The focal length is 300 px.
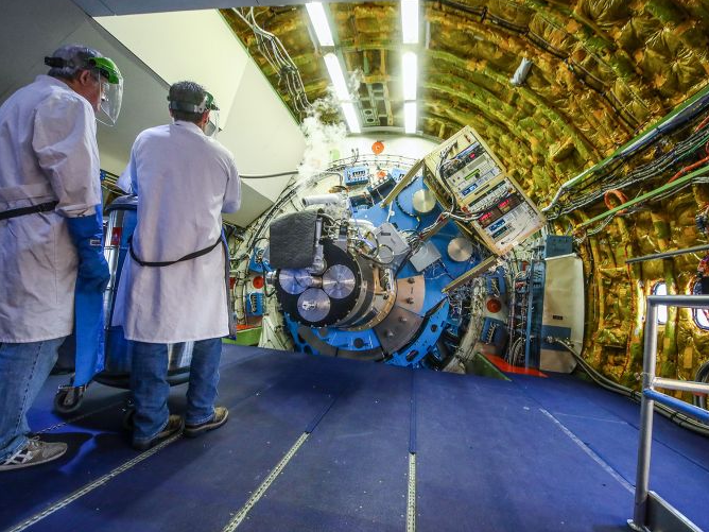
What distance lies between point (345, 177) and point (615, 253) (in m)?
4.76

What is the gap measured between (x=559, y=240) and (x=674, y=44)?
320cm

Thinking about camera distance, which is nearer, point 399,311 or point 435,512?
point 435,512

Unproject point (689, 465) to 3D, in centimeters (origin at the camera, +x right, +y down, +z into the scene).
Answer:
(263, 156, 220)

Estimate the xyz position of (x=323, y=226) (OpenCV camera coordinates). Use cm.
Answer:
(-31, -42, 315)

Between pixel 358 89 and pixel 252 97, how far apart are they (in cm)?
230

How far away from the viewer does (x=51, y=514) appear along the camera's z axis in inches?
54.0

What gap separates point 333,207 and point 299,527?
316 centimetres

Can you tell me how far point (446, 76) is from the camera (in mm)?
5857

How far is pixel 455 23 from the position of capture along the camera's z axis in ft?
14.7

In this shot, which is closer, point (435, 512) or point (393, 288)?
point (435, 512)

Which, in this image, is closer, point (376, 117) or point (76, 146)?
point (76, 146)

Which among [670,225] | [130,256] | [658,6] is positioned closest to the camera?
[130,256]

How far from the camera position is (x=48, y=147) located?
1558 mm

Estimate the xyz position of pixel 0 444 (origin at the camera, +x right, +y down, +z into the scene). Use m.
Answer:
(-1.74, 0.88, 1.61)

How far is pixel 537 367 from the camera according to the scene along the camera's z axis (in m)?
5.33

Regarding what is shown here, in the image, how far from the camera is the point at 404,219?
15.1 ft

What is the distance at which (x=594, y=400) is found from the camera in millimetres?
3694

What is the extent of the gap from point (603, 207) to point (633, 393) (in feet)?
9.38

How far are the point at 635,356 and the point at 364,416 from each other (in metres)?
4.34

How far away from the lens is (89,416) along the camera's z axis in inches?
88.7

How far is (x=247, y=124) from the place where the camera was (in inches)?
202

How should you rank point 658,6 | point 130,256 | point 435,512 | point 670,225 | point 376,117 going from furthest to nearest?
point 376,117 → point 670,225 → point 658,6 → point 130,256 → point 435,512
